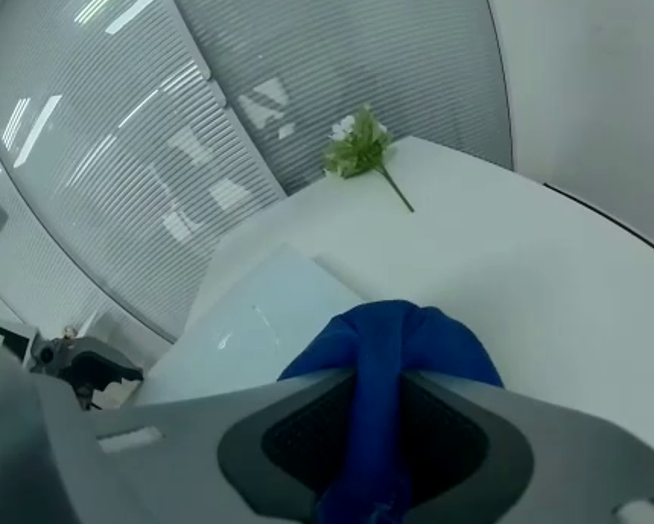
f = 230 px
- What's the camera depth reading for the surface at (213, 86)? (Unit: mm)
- 618mm from the camera.
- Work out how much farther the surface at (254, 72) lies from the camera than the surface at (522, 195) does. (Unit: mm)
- by 414mm
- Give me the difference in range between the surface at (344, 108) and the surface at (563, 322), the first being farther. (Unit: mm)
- Roughly 592mm.
